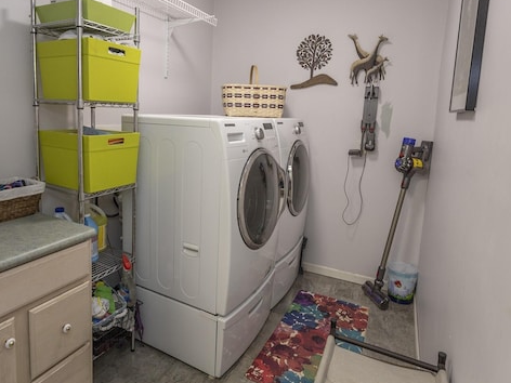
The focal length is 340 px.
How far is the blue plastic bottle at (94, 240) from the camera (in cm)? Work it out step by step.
Endpoints: (86, 213), (96, 262)
True span ≈ 26.2 cm
Apparent span = √((96 − 86)² + (262 − 213)²) = 50 px
Distance from the camera = focal length × true span ÷ apparent span = 340 × 26.2 ÷ 50 = 178.2 cm
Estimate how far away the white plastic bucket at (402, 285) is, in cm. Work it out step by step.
Endpoints: (402, 262), (402, 304)
True span ≈ 31.8 cm
Apparent span = 304 − 262 = 42 px
Distance from the camera = focal length × true span ÷ apparent span = 340 × 31.8 ÷ 42 = 257.4 cm
